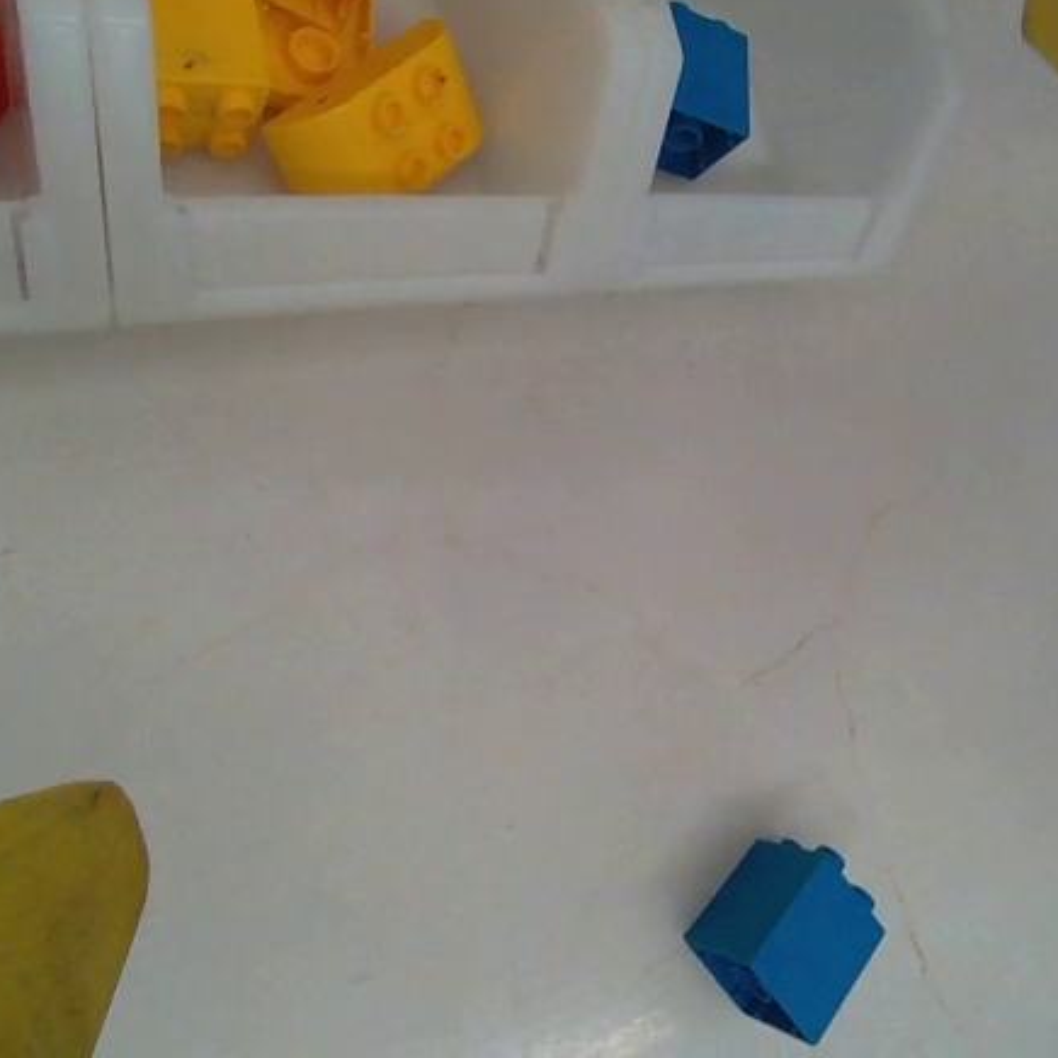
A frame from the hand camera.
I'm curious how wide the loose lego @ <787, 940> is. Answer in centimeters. 4.3 centimeters
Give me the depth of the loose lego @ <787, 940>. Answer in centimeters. Roughly 25.5 centimeters from the viewpoint.
